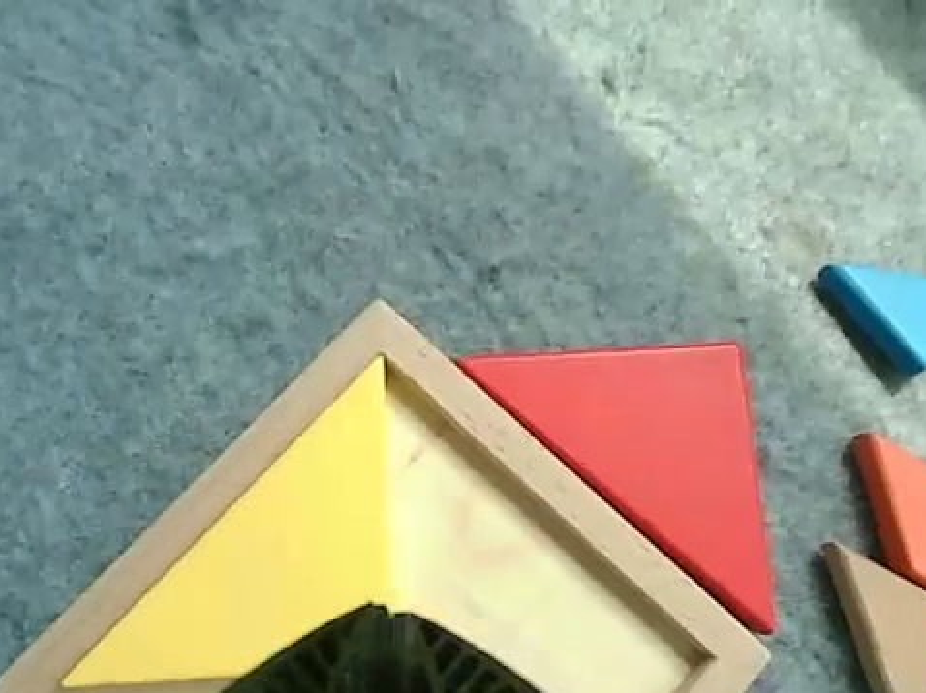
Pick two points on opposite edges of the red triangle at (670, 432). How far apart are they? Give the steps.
Actual size ~ 5.0 cm
Edge pixels: (609, 501), (743, 351)
Size in the image = sqrt((743 - 609)**2 + (501 - 351)**2) = 201 px
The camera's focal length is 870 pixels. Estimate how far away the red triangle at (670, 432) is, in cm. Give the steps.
Depth = focal length * actual size / size in the image = 870 * 5.0 / 201 = 21.6 cm
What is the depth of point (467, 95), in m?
0.220
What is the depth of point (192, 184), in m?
0.209
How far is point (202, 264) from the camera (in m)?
0.206
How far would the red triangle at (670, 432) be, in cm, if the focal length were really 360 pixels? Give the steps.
Depth = focal length * actual size / size in the image = 360 * 5.0 / 201 = 9.0 cm
